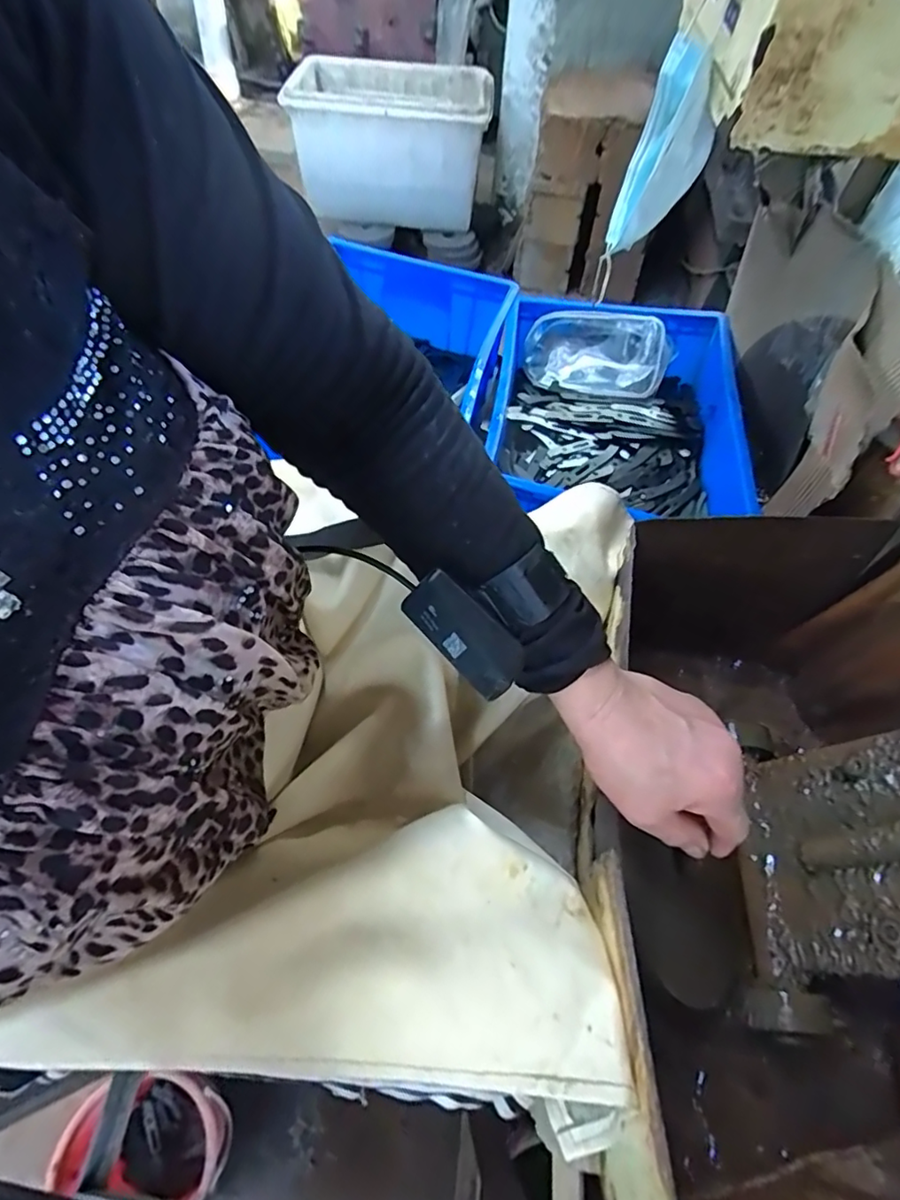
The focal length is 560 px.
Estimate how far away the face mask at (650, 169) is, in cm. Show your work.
Endpoints: (692, 31), (599, 303)
Real size ≈ 27.8 cm
Apparent size = √((692 − 599)² + (303 − 31)²) = 287 px
Distance = focal length × real size / apparent size = 560 × 27.8 / 287 = 54.2 cm
